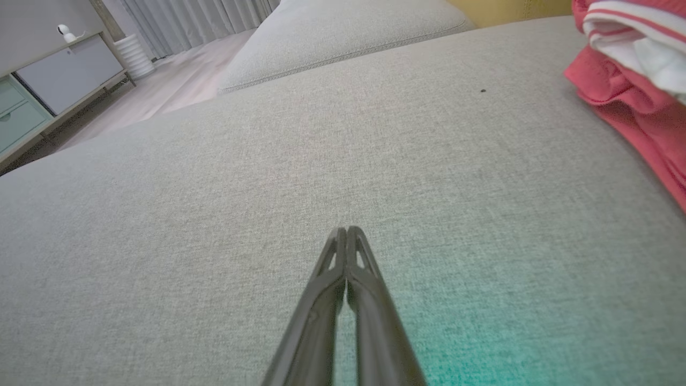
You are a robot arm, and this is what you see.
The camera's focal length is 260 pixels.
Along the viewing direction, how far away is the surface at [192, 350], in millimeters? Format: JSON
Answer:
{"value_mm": 118}
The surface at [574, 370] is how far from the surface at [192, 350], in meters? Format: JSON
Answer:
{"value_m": 0.150}
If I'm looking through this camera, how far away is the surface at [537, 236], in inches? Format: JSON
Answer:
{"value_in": 4.5}
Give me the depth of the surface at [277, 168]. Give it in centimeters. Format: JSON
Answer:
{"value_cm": 18.3}
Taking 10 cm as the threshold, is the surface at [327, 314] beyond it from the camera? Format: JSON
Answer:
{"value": false}
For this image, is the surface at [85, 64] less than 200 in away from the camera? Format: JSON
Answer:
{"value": true}
